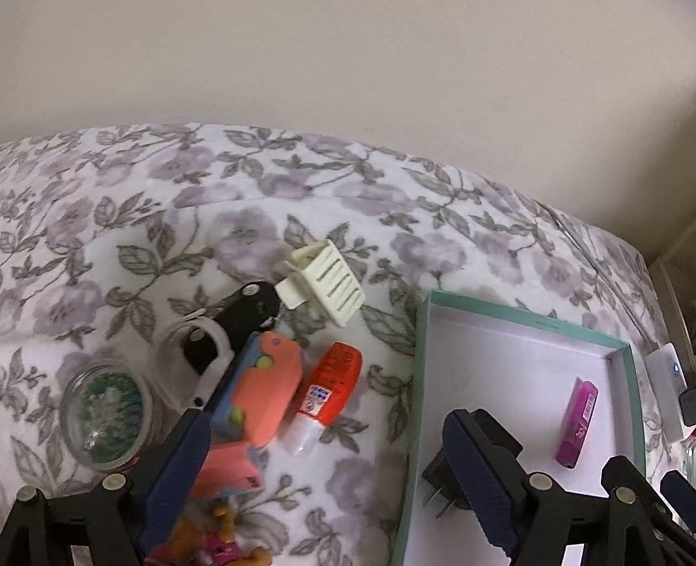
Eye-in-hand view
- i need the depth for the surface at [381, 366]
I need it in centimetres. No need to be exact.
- The depth is 22 centimetres.
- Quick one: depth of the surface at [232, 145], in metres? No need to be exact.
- Depth: 0.35 metres.
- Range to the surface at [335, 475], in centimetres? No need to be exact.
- Its depth is about 18 centimetres.
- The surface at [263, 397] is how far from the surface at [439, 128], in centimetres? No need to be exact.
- About 35 centimetres apart.
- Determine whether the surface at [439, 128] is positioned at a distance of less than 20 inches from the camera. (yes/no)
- yes
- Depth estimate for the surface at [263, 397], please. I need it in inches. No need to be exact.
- I'd estimate 7 inches.
